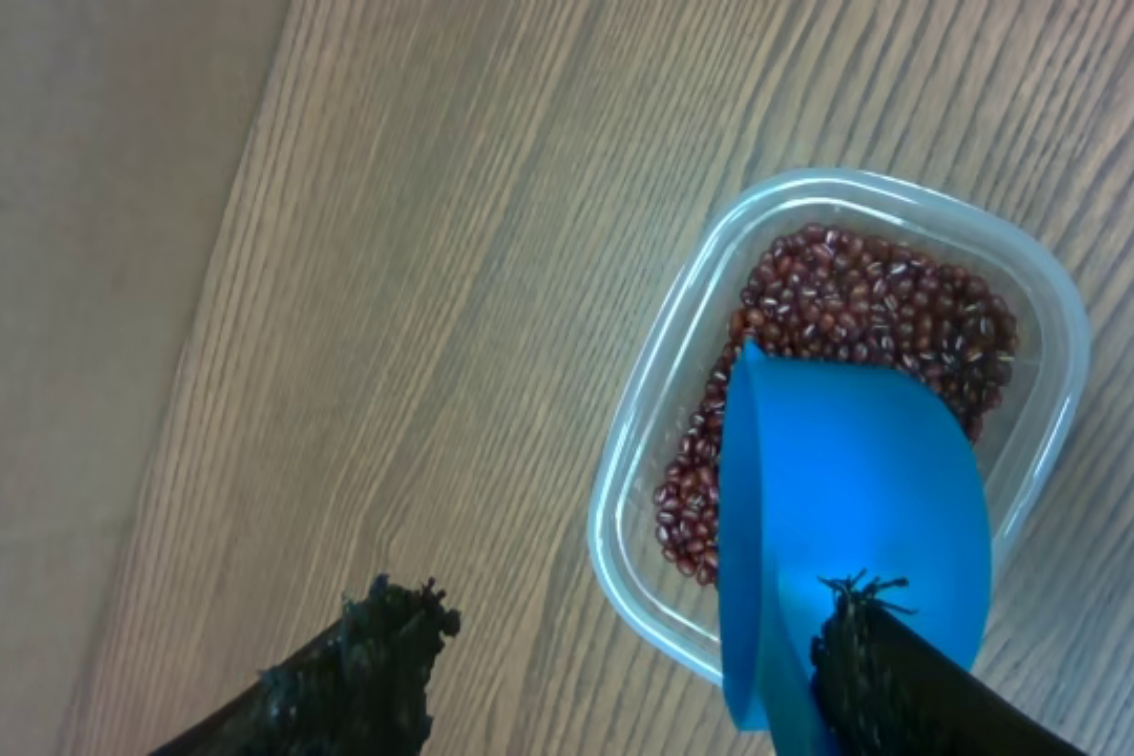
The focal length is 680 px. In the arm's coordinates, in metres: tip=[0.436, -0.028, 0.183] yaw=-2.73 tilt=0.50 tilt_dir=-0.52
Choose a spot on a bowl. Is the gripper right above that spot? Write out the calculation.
Bowl: pixel (872, 202)
Spot straight below the gripper: (782, 448)
Gap right in the picture: about 0.032 m
Gap up in the picture: about 0.082 m
Picture right, in the arm's axes = (cos(yaw), sin(yaw)) = (cos(-2.73), sin(-2.73)) = (-0.916, -0.400)
Picture up, in the arm's axes = (-sin(yaw), cos(yaw)) = (0.400, -0.916)
Move = gap right * picture right + gap up * picture up = 0.032 * (-0.916, -0.400) + 0.082 * (0.400, -0.916) = (0.003, -0.088) m
Target = tip + move = (0.436, -0.028) + (0.003, -0.088) = (0.439, -0.116) m
Length of the move = sqrt(0.003^2 + (-0.088)^2) = 0.088 m
Lined up (within 0.02 m)? 0.088 >= 0.02, so no
